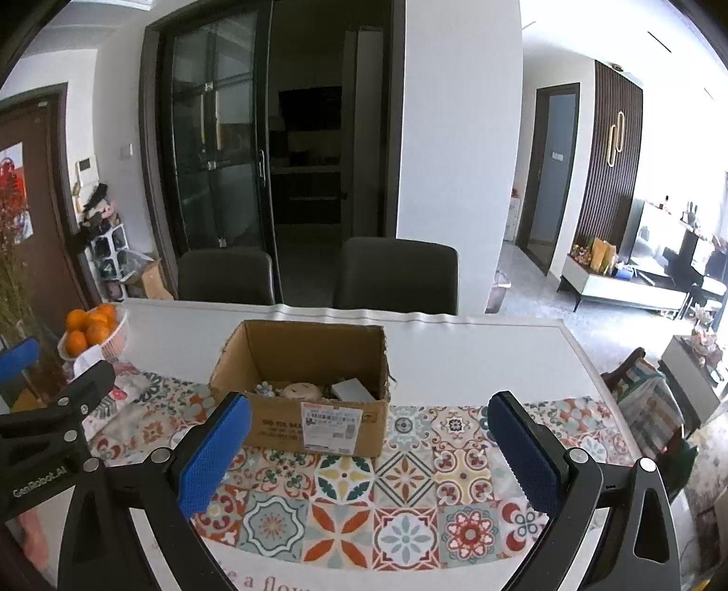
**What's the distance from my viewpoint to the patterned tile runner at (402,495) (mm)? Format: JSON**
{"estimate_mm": 344}

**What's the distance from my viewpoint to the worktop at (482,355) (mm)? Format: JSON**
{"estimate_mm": 608}

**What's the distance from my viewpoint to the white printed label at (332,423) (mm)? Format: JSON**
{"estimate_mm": 344}

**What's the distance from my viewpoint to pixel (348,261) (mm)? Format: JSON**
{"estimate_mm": 901}

